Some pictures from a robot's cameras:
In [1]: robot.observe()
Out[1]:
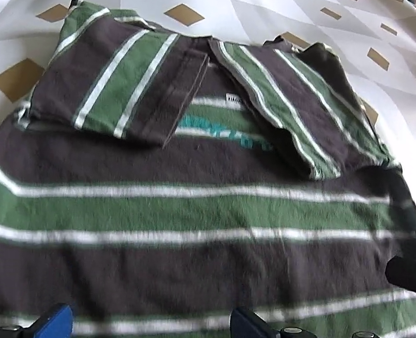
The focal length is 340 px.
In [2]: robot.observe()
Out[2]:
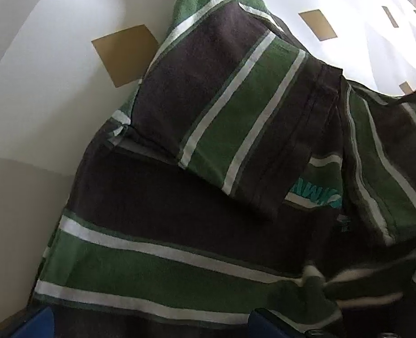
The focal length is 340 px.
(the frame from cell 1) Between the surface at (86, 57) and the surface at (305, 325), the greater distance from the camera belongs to the surface at (86, 57).
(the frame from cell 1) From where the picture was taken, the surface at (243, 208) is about twenty-two centimetres away.
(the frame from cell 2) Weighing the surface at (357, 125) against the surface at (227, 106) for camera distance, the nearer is the surface at (227, 106).
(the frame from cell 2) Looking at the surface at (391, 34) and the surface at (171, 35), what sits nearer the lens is the surface at (171, 35).
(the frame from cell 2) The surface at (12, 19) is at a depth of twenty centimetres.
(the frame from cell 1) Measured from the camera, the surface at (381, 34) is sixty-three centimetres away.
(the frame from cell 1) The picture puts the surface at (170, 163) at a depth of twenty-three centimetres.
